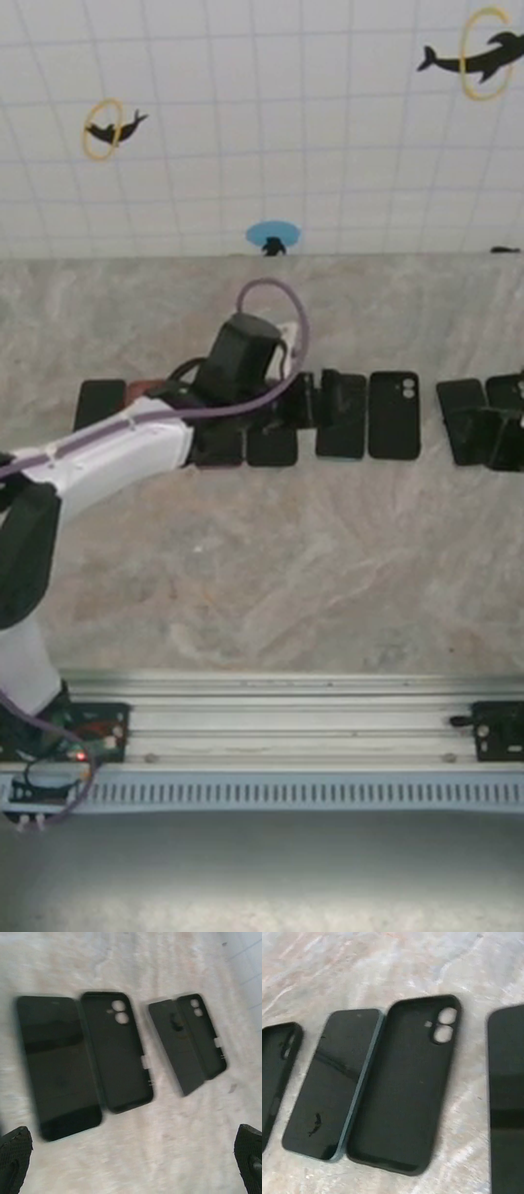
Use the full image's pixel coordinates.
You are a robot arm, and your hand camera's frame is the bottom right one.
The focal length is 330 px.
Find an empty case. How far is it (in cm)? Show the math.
Pixel: (405, 1083)
Edge pixels: (384, 1168), (427, 996)
Size in the image = √((427 - 384)² + (1168 - 996)²) = 177 px
True size ≈ 15.0 cm
Depth = focal length · true size / size in the image = 330 · 15.0 / 177 = 28.0 cm
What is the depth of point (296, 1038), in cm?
35.8
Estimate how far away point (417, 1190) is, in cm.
22.8
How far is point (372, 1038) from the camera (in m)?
0.30
